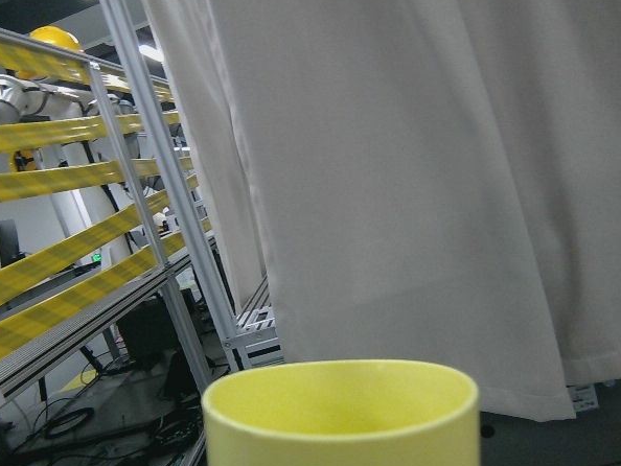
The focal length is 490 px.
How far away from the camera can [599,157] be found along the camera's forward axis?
0.73 metres

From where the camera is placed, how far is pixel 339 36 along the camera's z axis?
739 millimetres

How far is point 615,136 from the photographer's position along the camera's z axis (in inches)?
28.67

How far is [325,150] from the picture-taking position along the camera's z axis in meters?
0.77

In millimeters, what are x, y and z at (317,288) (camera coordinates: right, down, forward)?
(11, 93, 805)

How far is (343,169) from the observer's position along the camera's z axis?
0.78 metres

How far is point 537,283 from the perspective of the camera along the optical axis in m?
0.72

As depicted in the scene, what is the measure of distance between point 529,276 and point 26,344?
1236 mm

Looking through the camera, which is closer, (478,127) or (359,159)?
(478,127)

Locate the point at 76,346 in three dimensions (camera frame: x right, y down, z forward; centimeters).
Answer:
(-67.9, 33.0, 139.6)

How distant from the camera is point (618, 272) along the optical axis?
0.75m

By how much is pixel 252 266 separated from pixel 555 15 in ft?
2.46

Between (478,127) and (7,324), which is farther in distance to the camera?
(7,324)

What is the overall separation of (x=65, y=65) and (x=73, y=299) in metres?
0.90

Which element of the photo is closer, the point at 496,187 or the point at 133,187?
the point at 496,187

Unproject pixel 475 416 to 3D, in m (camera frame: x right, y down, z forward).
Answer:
(0.045, 0.051, 0.134)

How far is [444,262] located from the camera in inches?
30.52

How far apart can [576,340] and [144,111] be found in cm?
79.1

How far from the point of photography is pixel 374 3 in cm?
71.8

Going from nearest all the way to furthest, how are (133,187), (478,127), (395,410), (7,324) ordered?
(395,410) → (478,127) → (7,324) → (133,187)

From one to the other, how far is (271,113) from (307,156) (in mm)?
88

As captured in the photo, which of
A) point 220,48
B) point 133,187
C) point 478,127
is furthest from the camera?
point 133,187

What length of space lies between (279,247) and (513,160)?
15.54 inches
